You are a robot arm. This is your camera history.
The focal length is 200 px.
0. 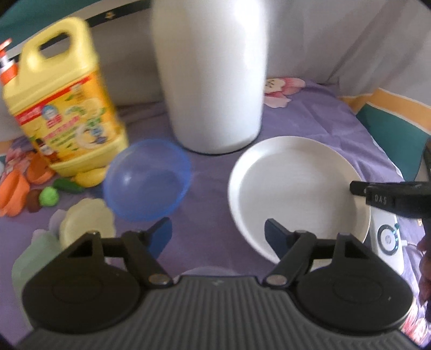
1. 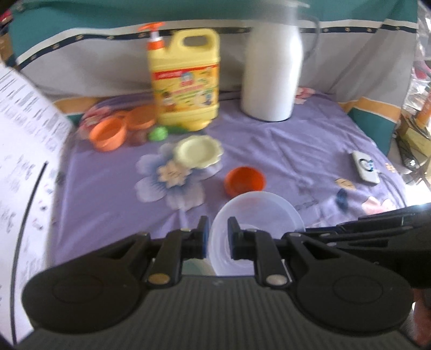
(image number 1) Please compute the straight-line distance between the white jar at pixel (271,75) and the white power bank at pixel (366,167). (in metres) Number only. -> 0.31
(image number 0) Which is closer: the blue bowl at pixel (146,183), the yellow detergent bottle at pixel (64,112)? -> yellow detergent bottle
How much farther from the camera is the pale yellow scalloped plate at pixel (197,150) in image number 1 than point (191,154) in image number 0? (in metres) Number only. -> 0.13
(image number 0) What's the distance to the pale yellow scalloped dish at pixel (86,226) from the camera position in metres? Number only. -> 0.22
